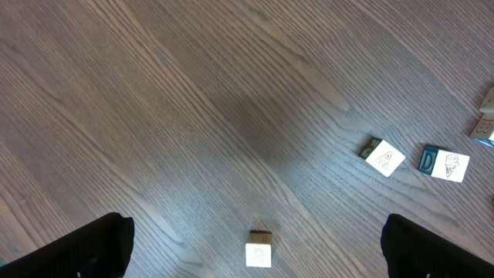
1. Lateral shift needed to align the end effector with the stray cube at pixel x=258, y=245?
Right 1.3 centimeters.
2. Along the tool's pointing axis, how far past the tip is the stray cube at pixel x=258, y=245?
14.3 centimeters.
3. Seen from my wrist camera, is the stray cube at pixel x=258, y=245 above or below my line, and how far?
Down 17.5 centimeters.
